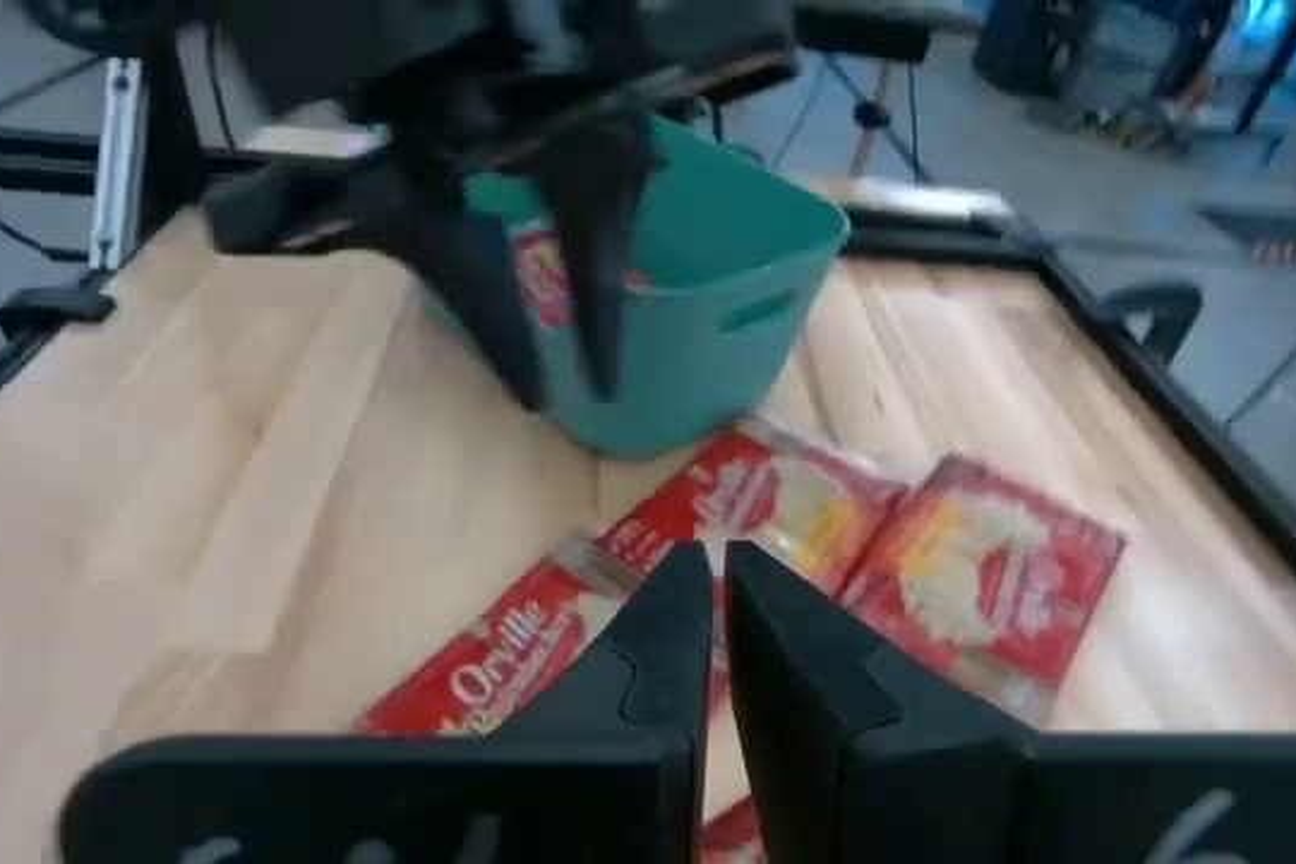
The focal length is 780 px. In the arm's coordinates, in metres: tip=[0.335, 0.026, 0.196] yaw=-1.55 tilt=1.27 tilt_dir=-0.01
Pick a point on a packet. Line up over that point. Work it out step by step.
Packet: at (978, 584)
Where the gripper would land: below the image
Offset right in the image ≈ 0.169 m
Offset up in the image ≈ 0.180 m
Image right, in the arm's axes = (cos(yaw), sin(yaw)) = (cos(-1.55), sin(-1.55)) = (0.021, -1.000)
Image up, in the arm's axes = (-sin(yaw), cos(yaw)) = (1.000, 0.021)
Move = offset right · image right + offset up · image up = 0.169 · (0.021, -1.000) + 0.180 · (1.000, 0.021) = (0.184, -0.165) m
New position = tip + move = (0.335, 0.026) + (0.184, -0.165) = (0.519, -0.139) m
Distance to move = √(0.184² + (-0.165)²) = 0.247 m
Lined up before the move (within 0.02 m)? 0.247 ≥ 0.02, so no
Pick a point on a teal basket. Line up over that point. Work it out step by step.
Teal basket: at (738, 236)
Where the gripper would land: below the image
Offset right in the image ≈ 0.061 m
Offset up in the image ≈ 0.415 m
Image right, in the arm's axes = (cos(yaw), sin(yaw)) = (cos(-1.55), sin(-1.55)) = (0.021, -1.000)
Image up, in the arm's axes = (-sin(yaw), cos(yaw)) = (1.000, 0.021)
Move = offset right · image right + offset up · image up = 0.061 · (0.021, -1.000) + 0.415 · (1.000, 0.021) = (0.416, -0.052) m
New position = tip + move = (0.335, 0.026) + (0.416, -0.052) = (0.751, -0.026) m
Distance to move = √(0.416² + (-0.052)²) = 0.419 m
Lined up before the move (within 0.02 m)? 0.419 ≥ 0.02, so no
